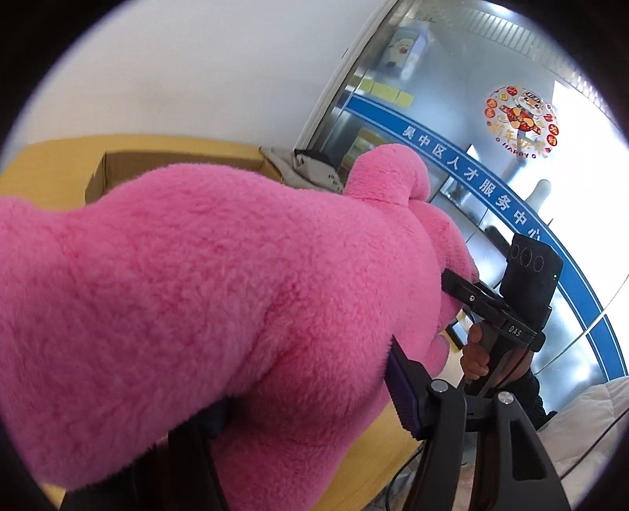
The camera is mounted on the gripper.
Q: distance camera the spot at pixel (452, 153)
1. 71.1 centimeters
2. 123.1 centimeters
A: 1
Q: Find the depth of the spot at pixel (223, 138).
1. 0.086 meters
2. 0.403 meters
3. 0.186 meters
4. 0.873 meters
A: 4
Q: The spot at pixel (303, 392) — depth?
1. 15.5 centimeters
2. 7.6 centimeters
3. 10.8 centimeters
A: 2
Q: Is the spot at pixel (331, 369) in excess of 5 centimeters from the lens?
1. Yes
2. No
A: 1
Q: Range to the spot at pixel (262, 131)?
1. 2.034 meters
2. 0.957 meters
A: 2
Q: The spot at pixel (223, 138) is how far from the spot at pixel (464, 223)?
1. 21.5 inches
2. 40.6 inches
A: 2
